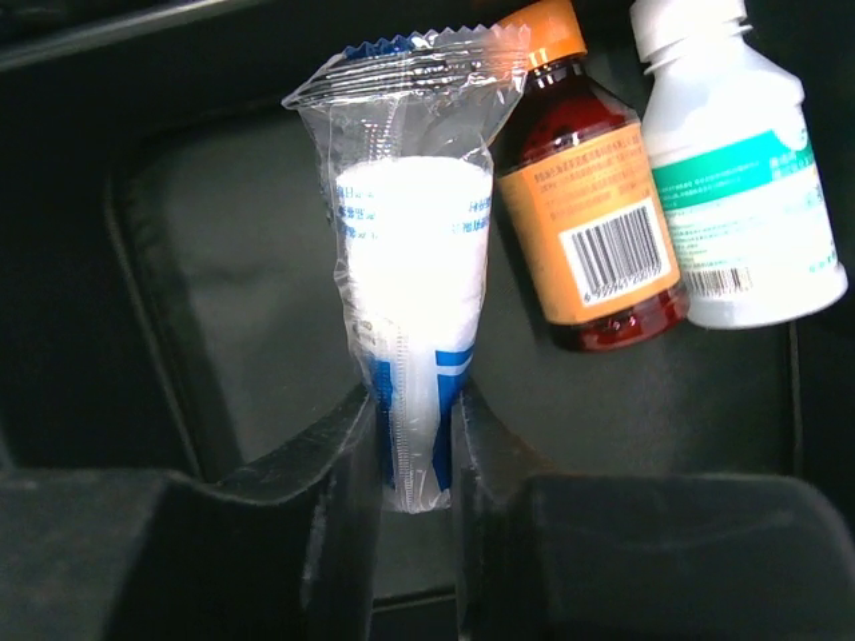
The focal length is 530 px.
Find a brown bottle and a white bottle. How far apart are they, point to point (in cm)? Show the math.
Brown bottle: pixel (577, 186), depth ≈ 14.4 cm
White bottle: pixel (723, 127), depth ≈ 14.2 cm
Gap across the image ≈ 4.2 cm
Depth gap = 14.4 − 14.2 = 0.2 cm
Straight-line distance = √(gap across the image² + depth gap²) = √(4.2² + 0.2²) = 4.2 cm
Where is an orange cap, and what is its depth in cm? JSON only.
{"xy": [548, 23], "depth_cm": 14.4}
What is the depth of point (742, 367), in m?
0.201
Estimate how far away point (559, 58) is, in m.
0.146
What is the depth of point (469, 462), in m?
0.084
